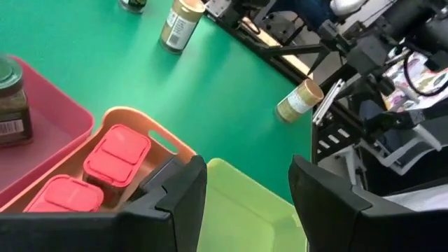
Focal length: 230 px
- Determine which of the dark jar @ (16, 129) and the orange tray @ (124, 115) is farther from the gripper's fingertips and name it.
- The dark jar
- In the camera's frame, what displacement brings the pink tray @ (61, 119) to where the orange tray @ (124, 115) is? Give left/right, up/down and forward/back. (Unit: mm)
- Right 83 millimetres, up 4 millimetres and back 5 millimetres
